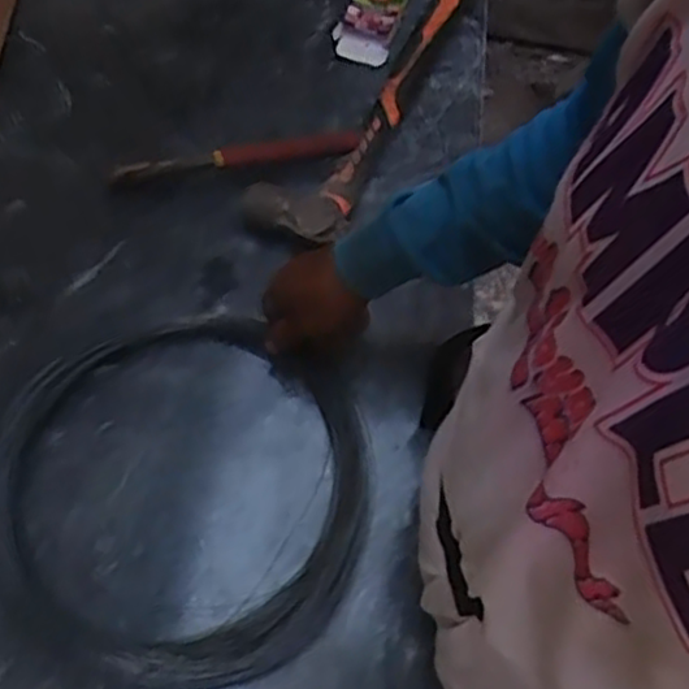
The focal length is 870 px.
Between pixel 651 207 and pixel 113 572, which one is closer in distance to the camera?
pixel 651 207

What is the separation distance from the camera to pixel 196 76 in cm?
86.4

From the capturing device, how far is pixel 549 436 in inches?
14.35

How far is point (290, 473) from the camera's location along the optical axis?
0.69 meters

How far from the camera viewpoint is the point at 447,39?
0.87m

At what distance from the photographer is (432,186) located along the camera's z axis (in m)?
0.59

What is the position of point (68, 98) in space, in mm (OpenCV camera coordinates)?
(-267, -238, 844)

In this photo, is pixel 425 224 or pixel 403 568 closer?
pixel 425 224

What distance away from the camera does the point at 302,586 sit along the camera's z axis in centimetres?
63.9

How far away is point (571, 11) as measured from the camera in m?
1.90

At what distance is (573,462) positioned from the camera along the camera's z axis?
1.065ft

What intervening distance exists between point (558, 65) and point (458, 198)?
1428 mm

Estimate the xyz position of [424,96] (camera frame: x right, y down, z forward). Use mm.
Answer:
(78, -242, 860)

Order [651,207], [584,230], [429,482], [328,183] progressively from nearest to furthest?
[651,207] < [584,230] < [429,482] < [328,183]

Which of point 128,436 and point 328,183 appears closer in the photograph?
point 128,436

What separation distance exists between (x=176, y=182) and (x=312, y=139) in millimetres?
135

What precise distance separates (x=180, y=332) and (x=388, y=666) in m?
0.32

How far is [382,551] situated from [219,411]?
0.17 meters

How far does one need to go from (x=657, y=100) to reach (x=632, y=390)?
103mm

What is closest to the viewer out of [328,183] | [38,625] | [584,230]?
[584,230]

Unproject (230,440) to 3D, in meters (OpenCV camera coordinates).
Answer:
(-0.092, 0.077, 0.700)

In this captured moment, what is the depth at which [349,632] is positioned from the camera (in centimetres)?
63.0

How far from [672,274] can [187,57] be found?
0.70 metres
